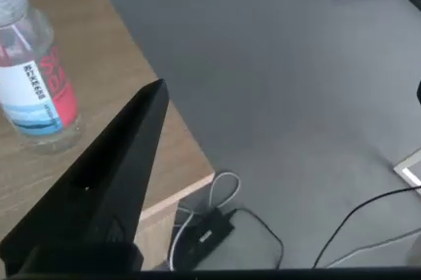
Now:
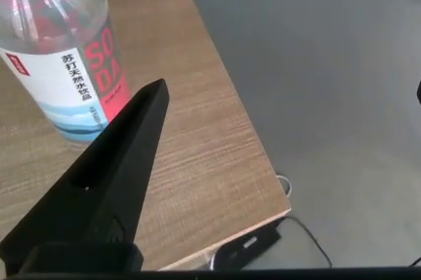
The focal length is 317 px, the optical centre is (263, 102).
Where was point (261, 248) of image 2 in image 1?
[217, 240]
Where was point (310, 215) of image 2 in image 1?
[260, 204]
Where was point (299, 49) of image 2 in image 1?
[236, 54]
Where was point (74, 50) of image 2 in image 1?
[32, 62]
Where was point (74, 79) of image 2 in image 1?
[32, 83]
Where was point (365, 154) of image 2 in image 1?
[305, 143]
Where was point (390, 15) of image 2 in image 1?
[317, 16]
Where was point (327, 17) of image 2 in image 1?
[260, 22]
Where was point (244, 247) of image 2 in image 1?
[200, 241]
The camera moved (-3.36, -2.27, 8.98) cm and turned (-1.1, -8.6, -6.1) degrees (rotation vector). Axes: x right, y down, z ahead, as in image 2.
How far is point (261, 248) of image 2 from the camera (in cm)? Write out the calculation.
Same point in image 1: (217, 240)
Lens distortion: small
Corrected for the turn = (217, 240) rotated by (1.1, 8.6, 6.1) degrees = (251, 228)
Shift in y = 228 - 248 = -20 px
Pixels from centre = 228 - 102 = 126 px
Depth = (focal length * move down - pixels from centre * move ahead) / shift = (317 * (-2.27) - 126 * 8.98) / (-20) = (-719.59 - 1131.48) / (-20) = -1851.07 / (-20) = 92.6 cm
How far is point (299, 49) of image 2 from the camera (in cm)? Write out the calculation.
Same point in image 1: (236, 54)
Lens distortion: small
Corrected for the turn = (236, 54) rotated by (1.1, 8.6, 6.1) degrees = (289, 48)
Shift in x = 289 - 299 = -10 px
Pixels from centre = 289 - 263 = 26 px
Depth = (focal length * move right - pixels from centre * move ahead) / shift = (317 * (-3.36) - 26 * 8.98) / (-10) = (-1065.12 - 233.48) / (-10) = -1298.6 / (-10) = 129.9 cm
